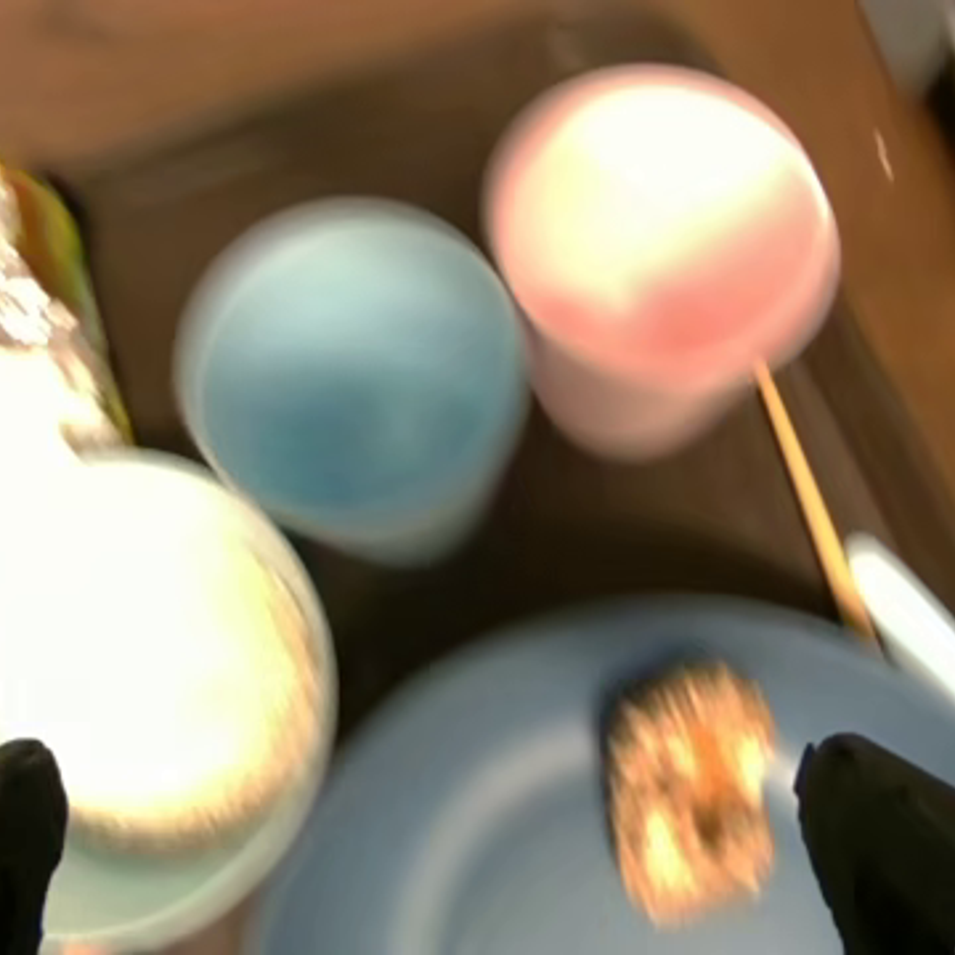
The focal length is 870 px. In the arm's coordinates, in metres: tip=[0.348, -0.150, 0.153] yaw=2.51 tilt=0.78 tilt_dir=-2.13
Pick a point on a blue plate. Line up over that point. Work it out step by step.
Blue plate: pixel (449, 860)
Where the gripper would land: (466, 772)
Gap right in the image ~ -0.005 m
Gap up in the image ~ -0.022 m
Image right, in the arm's axes = (cos(yaw), sin(yaw)) = (cos(2.51), sin(2.51)) = (-0.807, 0.590)
Image up, in the arm's axes = (-sin(yaw), cos(yaw)) = (-0.590, -0.807)
Move = gap right * image right + gap up * image up = -0.005 * (-0.807, 0.590) + (-0.022) * (-0.590, -0.807) = (0.017, 0.015) m
New position = tip + move = (0.348, -0.150) + (0.017, 0.015) = (0.365, -0.135) m
Length of the move = sqrt(0.017**2 + 0.015**2) = 0.023 m
Lined up before the move (within 0.02 m)? 0.023 >= 0.02, so no
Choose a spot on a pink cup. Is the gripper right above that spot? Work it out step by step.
Pink cup: pixel (661, 226)
Where the gripper would land: (466, 772)
Gap right in the image ~ 0.054 m
Gap up in the image ~ 0.140 m
Image right, in the arm's axes = (cos(yaw), sin(yaw)) = (cos(2.51), sin(2.51)) = (-0.807, 0.590)
Image up, in the arm's axes = (-sin(yaw), cos(yaw)) = (-0.590, -0.807)
Move = gap right * image right + gap up * image up = 0.054 * (-0.807, 0.590) + 0.140 * (-0.590, -0.807) = (-0.126, -0.081) m
New position = tip + move = (0.348, -0.150) + (-0.126, -0.081) = (0.222, -0.231) m
Length of the move = sqrt((-0.126)**2 + (-0.081)**2) = 0.150 m
Lined up (within 0.02 m)? 0.150 >= 0.02, so no
